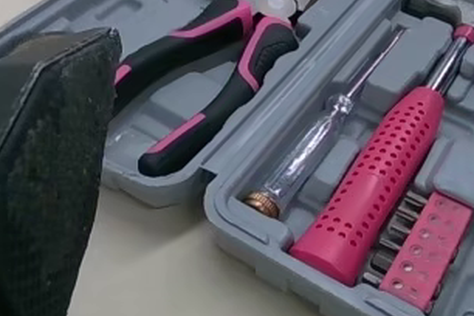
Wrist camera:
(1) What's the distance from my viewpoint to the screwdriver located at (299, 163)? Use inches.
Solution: Somewhere near 9.0 in.
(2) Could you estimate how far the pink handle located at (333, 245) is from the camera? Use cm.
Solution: The pink handle located at (333, 245) sits about 19.6 cm away.
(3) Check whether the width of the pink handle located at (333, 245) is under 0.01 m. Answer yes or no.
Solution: No
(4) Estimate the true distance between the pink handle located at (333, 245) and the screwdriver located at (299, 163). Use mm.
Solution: It comes to 42 mm.
